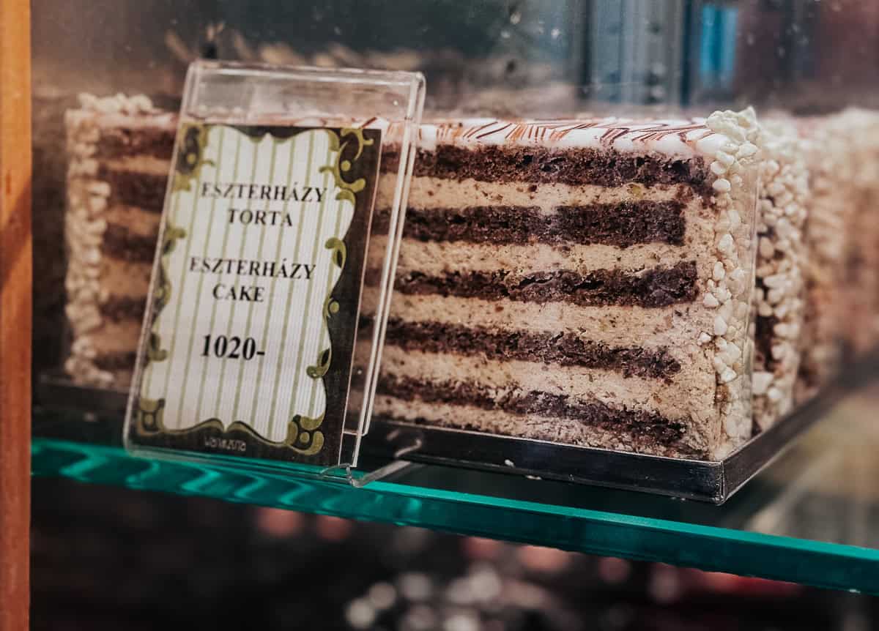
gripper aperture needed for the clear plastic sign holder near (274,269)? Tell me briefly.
5.6 cm
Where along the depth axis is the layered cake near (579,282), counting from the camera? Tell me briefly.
Looks like 32.6 cm.
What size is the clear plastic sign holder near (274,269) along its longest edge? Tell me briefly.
Somewhere around 9.5 cm.
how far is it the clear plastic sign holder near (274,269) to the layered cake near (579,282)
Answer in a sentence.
I'd say 7.0 cm.
